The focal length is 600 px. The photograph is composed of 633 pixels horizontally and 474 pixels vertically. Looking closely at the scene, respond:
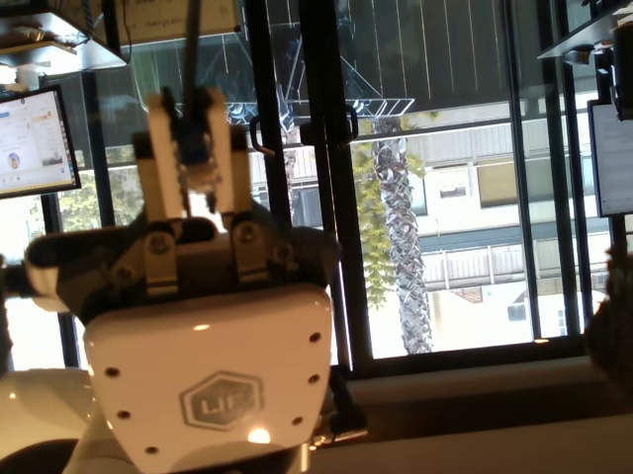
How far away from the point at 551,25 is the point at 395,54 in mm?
649

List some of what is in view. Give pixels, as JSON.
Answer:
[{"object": "bright window", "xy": [445, 197]}]

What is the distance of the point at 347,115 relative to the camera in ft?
8.089

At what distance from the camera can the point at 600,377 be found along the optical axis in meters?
2.477

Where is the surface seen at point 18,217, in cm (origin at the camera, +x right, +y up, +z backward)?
(-120.7, 9.4, -248.0)

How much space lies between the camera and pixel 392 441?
2451mm

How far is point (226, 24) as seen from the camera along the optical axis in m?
2.244

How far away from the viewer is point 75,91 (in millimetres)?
2532

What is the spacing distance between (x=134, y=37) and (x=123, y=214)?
847 mm

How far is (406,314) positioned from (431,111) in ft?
3.031

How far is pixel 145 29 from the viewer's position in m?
2.203

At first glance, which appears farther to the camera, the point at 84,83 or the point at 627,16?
the point at 84,83

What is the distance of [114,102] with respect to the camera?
2605mm

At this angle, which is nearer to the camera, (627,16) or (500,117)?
(627,16)

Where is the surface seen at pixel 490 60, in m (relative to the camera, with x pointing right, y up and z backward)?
(0.759, 0.778, -2.618)

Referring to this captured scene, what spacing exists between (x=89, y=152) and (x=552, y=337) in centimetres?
213.4

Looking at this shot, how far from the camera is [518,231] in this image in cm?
259.7

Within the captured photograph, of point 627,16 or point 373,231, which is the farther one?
point 373,231
